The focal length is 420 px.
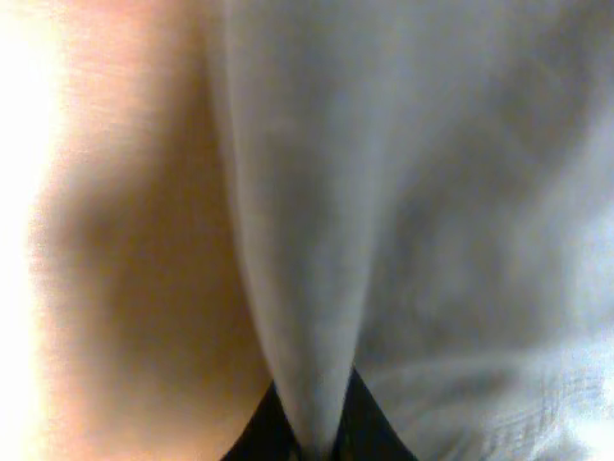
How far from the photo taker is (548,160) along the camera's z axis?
4.70 inches

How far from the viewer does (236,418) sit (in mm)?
114

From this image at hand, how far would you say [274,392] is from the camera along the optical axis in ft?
0.247

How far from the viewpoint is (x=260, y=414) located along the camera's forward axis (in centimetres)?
6.8

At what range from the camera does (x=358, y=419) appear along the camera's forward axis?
0.066 m
